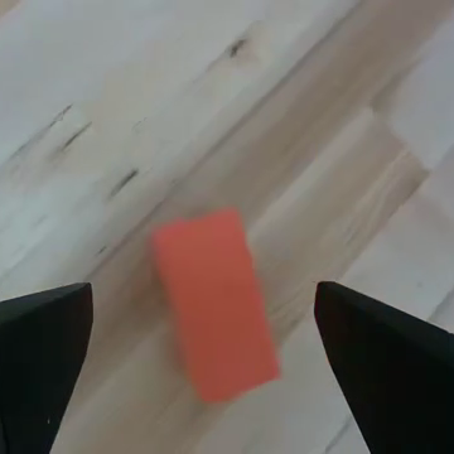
I'd like to know the width of the orange block.
3.0 centimeters.
Sanity check: how long is the orange block really?
6.0 centimeters.
How much distance separates the camera from the orange block?
13.6 centimeters.
